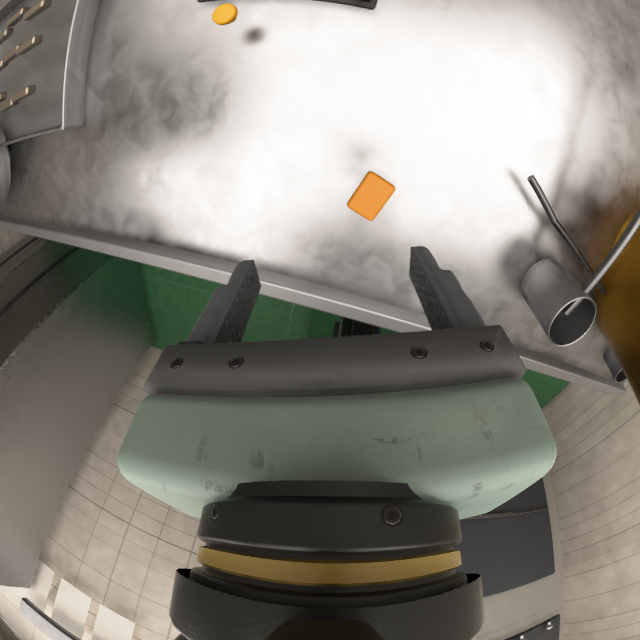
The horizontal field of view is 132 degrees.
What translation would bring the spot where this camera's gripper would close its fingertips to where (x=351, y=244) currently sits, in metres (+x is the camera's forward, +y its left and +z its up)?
(0.304, -0.047, 0.098)

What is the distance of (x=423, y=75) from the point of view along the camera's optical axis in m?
0.266

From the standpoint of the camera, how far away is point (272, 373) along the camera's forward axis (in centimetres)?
7.1

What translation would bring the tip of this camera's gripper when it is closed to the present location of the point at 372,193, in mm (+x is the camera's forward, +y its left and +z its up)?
(224, -72, 159)

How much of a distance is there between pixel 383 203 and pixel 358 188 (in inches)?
1.75

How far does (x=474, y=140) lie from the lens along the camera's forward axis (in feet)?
1.026

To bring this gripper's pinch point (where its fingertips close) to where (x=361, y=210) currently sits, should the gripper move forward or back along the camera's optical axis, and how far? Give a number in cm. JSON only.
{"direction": "forward", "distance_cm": 24.5}

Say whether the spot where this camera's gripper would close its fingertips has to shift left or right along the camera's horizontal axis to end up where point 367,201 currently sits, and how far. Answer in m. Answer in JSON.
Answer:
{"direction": "right", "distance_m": 0.065}

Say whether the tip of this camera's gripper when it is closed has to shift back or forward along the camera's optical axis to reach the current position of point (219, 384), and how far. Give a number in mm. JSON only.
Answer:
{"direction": "back", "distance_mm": 91}

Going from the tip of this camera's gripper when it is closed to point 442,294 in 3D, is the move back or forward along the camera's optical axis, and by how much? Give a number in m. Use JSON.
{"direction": "back", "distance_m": 0.050}

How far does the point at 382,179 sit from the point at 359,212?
64 millimetres

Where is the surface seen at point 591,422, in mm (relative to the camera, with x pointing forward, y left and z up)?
(1366, -2192, -828)

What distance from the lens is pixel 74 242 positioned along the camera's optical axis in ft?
1.597

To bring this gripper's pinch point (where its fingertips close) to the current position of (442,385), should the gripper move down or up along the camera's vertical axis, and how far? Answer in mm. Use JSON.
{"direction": "down", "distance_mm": 48}

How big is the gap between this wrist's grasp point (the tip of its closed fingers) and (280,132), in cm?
32.8

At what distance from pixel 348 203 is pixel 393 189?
73 mm

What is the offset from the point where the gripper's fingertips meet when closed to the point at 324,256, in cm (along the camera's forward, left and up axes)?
(32.7, 0.0, 8.2)

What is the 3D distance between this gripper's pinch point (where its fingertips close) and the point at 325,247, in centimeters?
32.9

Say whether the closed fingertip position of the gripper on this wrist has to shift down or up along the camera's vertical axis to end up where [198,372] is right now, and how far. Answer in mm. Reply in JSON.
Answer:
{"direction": "down", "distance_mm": 47}

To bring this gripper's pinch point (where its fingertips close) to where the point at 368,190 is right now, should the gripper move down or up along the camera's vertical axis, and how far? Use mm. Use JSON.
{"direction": "up", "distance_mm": 163}
